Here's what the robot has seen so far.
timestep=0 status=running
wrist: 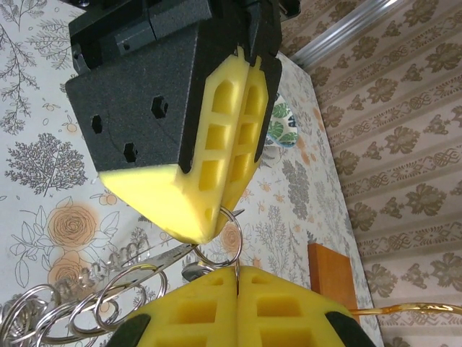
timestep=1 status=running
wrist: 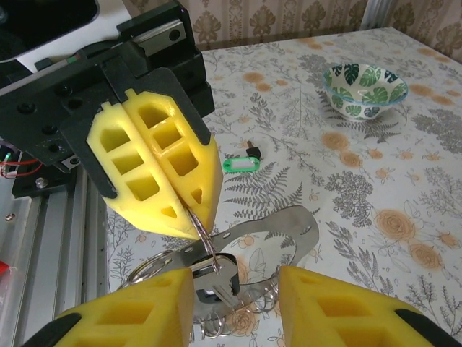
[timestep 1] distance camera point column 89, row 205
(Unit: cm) 33.8
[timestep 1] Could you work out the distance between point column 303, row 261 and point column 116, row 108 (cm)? 23.8
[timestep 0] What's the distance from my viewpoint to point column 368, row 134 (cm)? 69.1
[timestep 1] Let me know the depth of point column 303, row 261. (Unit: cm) 28.4
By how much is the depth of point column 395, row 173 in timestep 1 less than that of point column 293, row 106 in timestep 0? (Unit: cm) 30.4
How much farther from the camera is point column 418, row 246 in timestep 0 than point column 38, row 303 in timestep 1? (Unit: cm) 31.1
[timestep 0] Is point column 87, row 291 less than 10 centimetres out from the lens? No
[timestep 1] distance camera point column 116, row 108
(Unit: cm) 11.4
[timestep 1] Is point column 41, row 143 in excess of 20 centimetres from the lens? No
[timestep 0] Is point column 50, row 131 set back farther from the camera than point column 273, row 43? Yes
